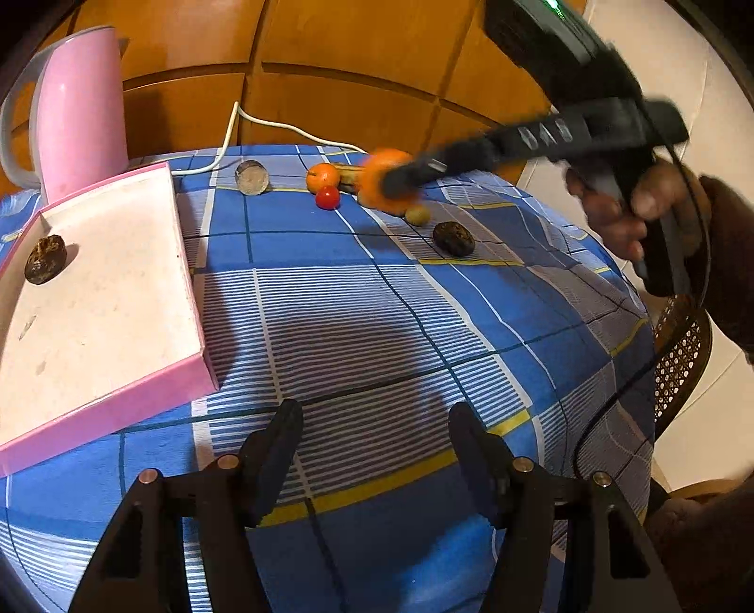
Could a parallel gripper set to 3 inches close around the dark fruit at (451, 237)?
Yep
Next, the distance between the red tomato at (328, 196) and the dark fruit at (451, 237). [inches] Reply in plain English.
About 5.2 inches, straight-line.
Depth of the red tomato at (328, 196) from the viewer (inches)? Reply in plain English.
Somewhere near 10.7 inches.
